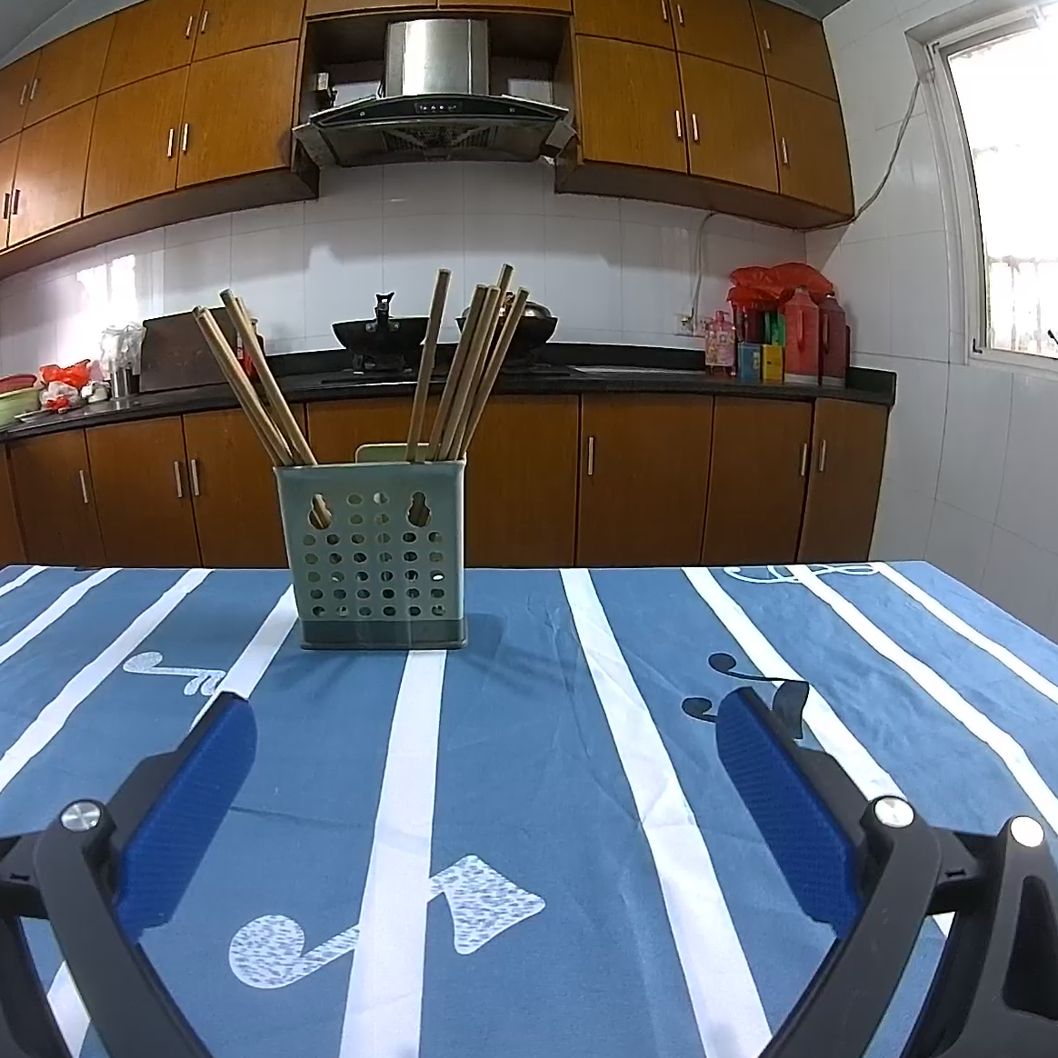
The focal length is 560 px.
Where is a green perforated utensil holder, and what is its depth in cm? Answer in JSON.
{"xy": [376, 575], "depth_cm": 40.1}
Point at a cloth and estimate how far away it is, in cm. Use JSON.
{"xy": [487, 887], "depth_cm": 21.6}
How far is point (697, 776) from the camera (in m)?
0.279
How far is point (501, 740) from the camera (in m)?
0.319
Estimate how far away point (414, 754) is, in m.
0.304
